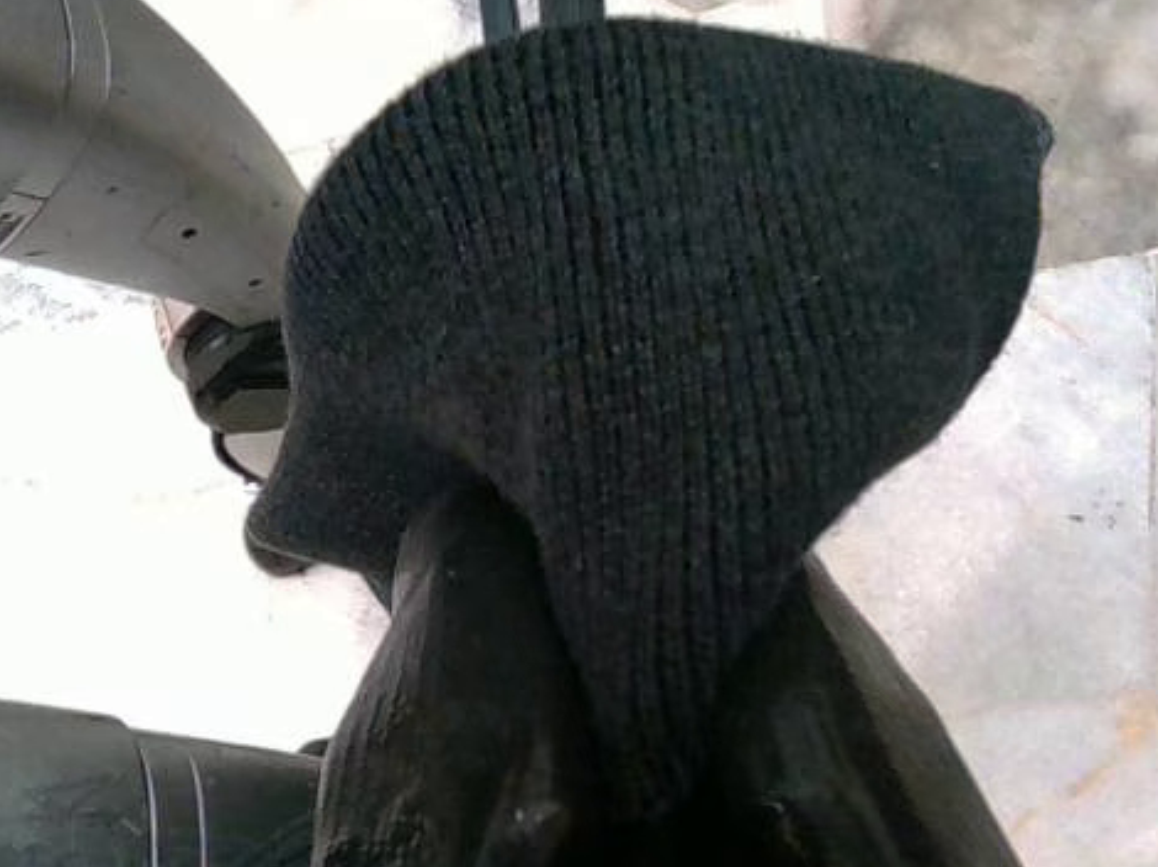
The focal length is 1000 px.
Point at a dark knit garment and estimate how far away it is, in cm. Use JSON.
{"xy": [651, 277], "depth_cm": 5.9}
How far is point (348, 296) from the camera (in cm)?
7.5
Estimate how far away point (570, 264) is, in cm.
6.0
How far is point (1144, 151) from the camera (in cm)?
73.4
